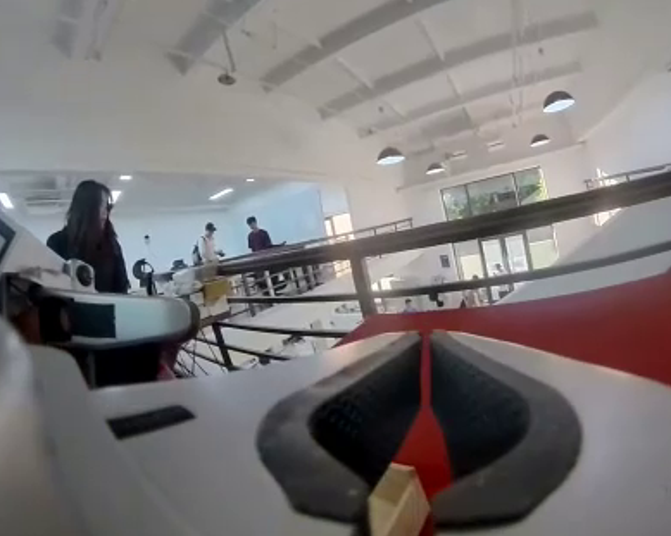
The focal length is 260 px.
Subtracting the depth of the point at (356, 80) from that of the point at (457, 176) gives 1.74 meters.
From the viewpoint of this photo, the point at (658, 152) is 1.57 meters away.
From the viewpoint of this photo, the point at (507, 162) is 5.13 meters away.
Of the point at (506, 197) and the point at (518, 311), the shallower in depth is the point at (518, 311).
A string stretched from the point at (506, 197) to the point at (457, 176) would measure 1.40 meters.
A string stretched from the point at (658, 152) to the point at (428, 93) would measure 4.69 meters.
